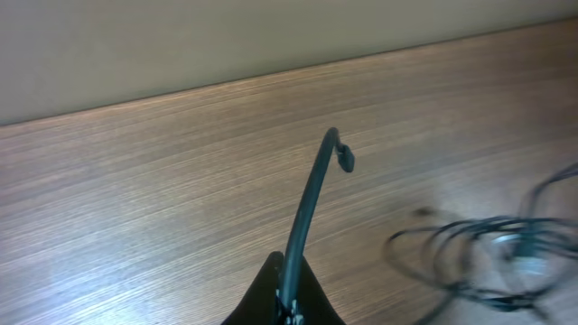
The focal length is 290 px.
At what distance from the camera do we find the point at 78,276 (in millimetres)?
347

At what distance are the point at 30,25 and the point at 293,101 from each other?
0.33 meters

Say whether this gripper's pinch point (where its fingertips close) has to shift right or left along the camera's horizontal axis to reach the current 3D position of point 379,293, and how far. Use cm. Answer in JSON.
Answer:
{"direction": "right", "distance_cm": 11.9}

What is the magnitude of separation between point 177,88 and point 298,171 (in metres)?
0.23

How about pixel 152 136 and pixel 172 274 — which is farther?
pixel 152 136

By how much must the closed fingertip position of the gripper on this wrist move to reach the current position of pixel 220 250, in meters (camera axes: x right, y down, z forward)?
(-0.088, 0.079, 0.282)

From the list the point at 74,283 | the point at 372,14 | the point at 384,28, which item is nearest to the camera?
the point at 74,283

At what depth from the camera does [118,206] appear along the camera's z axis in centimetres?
38.3

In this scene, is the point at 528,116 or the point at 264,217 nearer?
the point at 264,217

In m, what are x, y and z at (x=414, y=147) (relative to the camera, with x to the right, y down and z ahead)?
(0.202, -0.025, 0.471)

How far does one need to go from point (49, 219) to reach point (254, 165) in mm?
269

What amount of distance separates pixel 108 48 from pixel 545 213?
669 millimetres

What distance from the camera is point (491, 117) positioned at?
512 mm

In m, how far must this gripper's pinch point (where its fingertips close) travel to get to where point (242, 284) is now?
0.30

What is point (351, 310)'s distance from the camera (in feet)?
1.21

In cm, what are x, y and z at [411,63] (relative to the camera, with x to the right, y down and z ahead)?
(22.5, -18.4, 53.7)

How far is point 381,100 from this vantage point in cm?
49.8

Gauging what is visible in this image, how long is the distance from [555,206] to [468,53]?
1.017 ft

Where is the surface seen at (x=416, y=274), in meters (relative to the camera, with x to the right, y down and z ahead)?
(0.173, 0.152, 0.395)

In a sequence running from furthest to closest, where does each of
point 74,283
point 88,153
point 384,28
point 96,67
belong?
1. point 384,28
2. point 88,153
3. point 96,67
4. point 74,283

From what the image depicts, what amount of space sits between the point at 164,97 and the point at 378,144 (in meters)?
0.34

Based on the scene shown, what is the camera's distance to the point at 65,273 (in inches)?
13.65

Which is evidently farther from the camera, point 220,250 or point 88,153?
point 88,153

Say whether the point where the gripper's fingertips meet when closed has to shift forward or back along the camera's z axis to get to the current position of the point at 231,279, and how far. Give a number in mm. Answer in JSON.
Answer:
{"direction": "forward", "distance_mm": 271}

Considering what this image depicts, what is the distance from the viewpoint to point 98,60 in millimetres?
369

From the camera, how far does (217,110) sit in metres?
0.45

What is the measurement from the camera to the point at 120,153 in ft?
1.34
